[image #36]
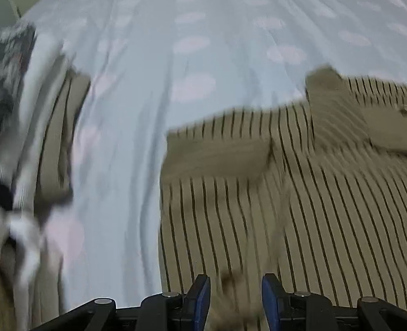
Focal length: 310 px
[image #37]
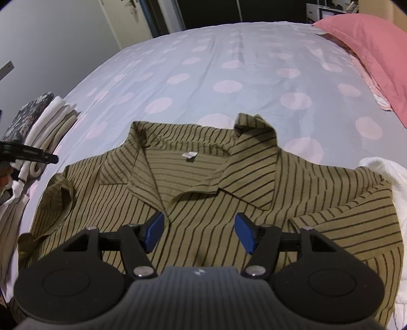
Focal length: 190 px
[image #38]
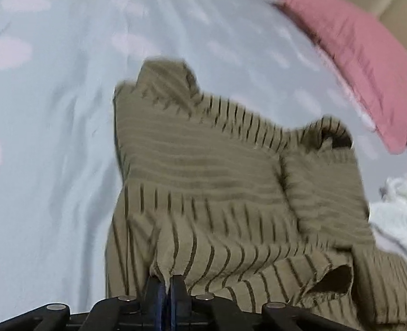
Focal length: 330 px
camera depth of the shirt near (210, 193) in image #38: 0.251m
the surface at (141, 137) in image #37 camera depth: 0.340m
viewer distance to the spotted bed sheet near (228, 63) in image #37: 0.510m
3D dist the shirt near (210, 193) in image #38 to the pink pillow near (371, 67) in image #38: 0.760m
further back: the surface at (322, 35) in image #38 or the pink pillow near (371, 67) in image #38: the surface at (322, 35) in image #38
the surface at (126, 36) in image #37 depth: 1.716m
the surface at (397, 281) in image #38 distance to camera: 0.226m
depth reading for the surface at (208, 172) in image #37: 0.276m
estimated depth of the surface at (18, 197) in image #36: 0.271m
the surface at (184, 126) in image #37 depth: 0.347m
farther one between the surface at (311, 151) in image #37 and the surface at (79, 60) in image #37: the surface at (79, 60) in image #37
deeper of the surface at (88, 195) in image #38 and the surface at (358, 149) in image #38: the surface at (358, 149) in image #38
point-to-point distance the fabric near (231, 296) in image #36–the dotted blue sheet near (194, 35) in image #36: 0.483m
